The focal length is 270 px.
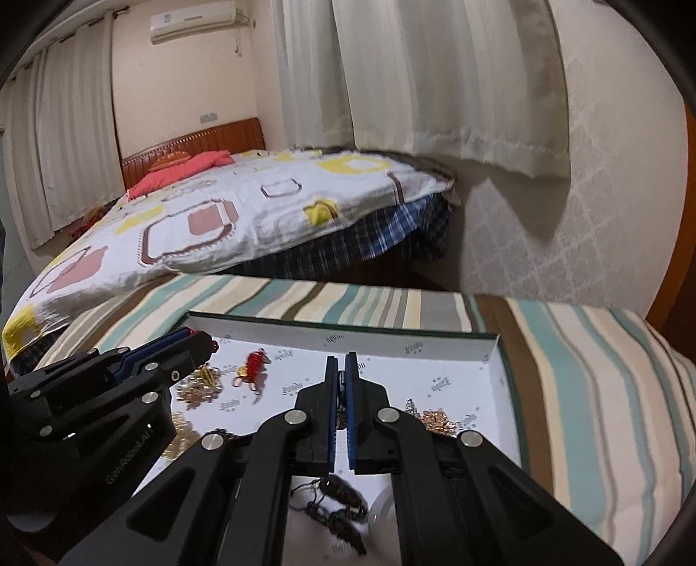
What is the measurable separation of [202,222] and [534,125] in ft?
2.704

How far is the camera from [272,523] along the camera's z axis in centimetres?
4.0

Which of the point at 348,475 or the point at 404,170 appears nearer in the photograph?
the point at 348,475

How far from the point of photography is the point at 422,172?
74.8 centimetres

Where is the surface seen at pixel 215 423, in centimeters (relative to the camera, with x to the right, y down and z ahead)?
(-10.7, 10.9, 19.5)

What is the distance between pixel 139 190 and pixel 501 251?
227.1cm

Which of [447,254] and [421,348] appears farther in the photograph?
[447,254]

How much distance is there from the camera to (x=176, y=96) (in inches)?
61.79

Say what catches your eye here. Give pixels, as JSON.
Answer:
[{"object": "small dark trinket", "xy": [341, 412]}]

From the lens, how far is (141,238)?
53.7cm

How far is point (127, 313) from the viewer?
352 mm

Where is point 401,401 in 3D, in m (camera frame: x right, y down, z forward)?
(0.051, 0.084, 0.203)

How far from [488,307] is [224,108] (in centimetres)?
276.2

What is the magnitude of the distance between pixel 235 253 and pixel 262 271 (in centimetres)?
8.6

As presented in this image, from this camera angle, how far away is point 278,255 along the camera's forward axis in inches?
24.44

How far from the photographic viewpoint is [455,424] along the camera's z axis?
0.178m

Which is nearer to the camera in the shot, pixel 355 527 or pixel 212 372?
pixel 355 527

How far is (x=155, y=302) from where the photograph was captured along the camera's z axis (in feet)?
1.225
